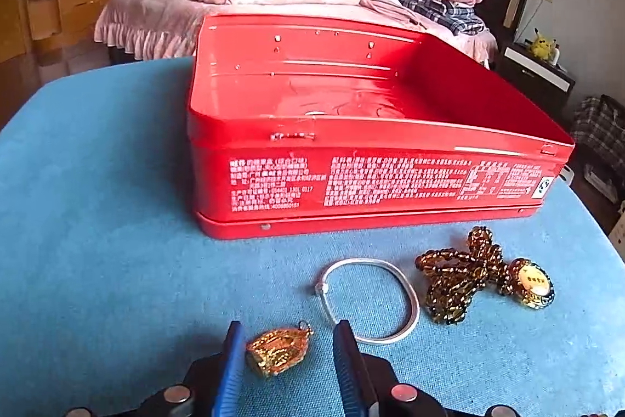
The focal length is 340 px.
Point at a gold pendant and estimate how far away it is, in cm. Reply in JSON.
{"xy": [278, 351], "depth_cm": 12.6}
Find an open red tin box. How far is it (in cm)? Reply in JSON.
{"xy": [365, 144], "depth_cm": 13.7}
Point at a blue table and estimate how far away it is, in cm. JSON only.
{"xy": [69, 254], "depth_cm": 15.2}
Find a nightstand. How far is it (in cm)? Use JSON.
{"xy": [535, 73], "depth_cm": 140.3}
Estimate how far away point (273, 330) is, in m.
0.136
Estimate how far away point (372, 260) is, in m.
0.163
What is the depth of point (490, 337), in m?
0.141
